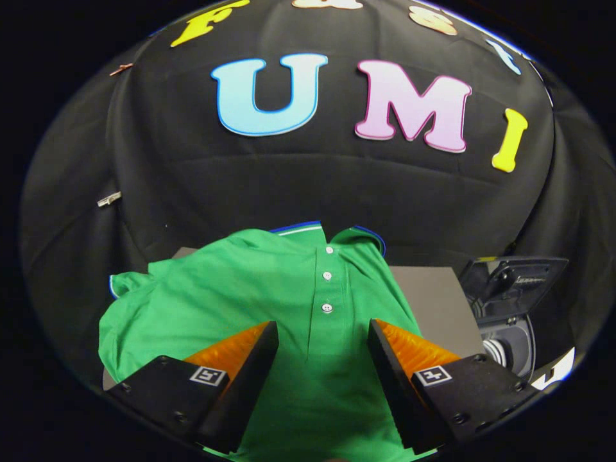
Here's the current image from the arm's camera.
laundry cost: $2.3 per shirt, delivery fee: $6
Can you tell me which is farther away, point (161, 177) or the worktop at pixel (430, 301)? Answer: point (161, 177)
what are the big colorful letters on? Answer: the letters are on the black fabric.
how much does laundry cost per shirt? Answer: laundry costs $2.3 per shirt.
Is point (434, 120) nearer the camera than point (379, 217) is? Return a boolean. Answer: true
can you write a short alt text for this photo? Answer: a robot gripper reaches over a green polo shirt in front of black fabric decorated with colorful letters.
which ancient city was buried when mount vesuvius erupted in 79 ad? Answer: pompeii
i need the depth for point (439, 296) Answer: 18.3cm
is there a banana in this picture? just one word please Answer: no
